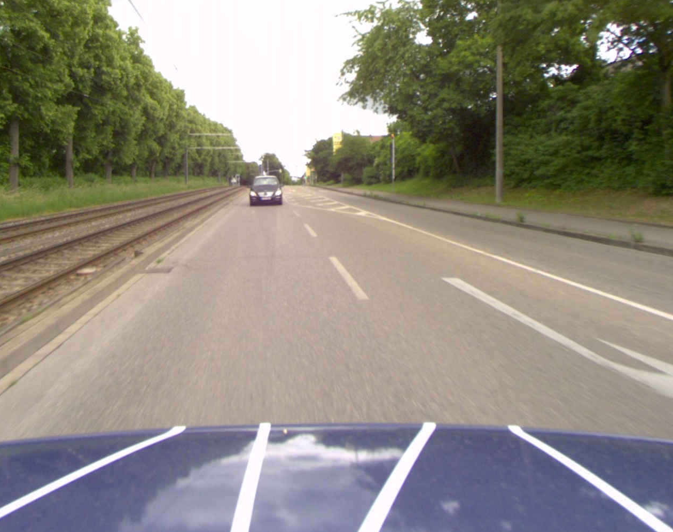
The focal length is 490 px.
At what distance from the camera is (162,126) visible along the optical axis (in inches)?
1814

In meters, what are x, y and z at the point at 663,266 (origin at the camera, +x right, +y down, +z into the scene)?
(5.73, -0.10, 9.82)

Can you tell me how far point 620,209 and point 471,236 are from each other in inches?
251

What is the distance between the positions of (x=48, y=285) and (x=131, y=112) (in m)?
32.3

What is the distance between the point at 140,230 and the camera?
16.1 metres

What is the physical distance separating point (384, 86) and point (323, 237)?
18.6 m

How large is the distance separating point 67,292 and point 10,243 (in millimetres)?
6542

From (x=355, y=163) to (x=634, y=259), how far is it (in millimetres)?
48819

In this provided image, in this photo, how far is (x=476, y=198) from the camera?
25471 mm

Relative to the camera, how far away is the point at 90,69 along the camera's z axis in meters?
29.0

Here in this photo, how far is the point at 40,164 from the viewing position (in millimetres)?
28098

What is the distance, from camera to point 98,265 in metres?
9.27

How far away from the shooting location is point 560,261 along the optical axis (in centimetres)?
996

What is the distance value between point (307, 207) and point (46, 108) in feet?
50.0

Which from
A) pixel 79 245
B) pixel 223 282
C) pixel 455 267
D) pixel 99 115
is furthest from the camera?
pixel 99 115

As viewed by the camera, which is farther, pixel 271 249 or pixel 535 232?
pixel 535 232

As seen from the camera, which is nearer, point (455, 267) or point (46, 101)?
point (455, 267)

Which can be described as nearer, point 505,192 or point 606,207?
point 606,207

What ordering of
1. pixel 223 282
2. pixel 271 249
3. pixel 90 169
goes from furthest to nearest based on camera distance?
pixel 90 169
pixel 271 249
pixel 223 282

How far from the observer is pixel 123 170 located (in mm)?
47303

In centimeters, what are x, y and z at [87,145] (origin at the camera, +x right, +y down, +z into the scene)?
(-1809, -851, 3218)

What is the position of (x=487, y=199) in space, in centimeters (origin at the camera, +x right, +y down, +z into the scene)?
(707, -330, 2463)

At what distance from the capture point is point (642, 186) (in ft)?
57.1
